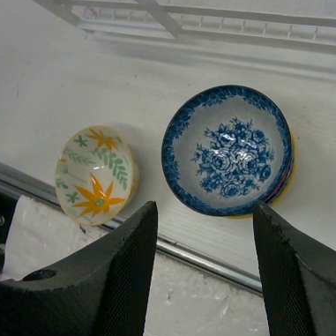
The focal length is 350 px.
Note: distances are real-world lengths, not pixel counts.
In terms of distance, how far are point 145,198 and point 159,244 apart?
0.198ft

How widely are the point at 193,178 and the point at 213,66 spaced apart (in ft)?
0.544

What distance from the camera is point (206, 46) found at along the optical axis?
0.429 metres

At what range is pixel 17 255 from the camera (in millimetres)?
537

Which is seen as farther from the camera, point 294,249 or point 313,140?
point 313,140

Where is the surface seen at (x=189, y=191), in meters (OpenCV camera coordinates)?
(0.020, 0.021, 0.315)

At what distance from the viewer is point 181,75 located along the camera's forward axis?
44.2 centimetres

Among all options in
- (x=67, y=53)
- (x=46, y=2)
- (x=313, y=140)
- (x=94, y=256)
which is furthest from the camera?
(x=67, y=53)

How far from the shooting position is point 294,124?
1.199 ft

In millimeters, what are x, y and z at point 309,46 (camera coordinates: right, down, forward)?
(157, -136, 366)

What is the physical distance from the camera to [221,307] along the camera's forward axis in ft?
1.240

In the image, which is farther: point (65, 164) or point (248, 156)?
point (65, 164)

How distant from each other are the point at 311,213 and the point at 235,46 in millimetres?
216

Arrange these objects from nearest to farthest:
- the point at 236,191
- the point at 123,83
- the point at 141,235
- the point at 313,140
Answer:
the point at 141,235
the point at 236,191
the point at 313,140
the point at 123,83

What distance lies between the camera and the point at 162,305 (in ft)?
1.357

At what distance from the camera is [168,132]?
0.321m

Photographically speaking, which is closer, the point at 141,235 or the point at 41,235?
the point at 141,235

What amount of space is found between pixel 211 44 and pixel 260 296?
301 mm

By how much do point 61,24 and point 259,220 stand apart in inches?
21.28

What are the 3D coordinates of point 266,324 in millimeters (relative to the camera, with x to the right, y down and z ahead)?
(102, 162, 353)

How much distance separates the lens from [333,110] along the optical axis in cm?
34.7

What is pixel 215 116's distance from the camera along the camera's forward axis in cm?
32.8

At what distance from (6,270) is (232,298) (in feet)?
1.161
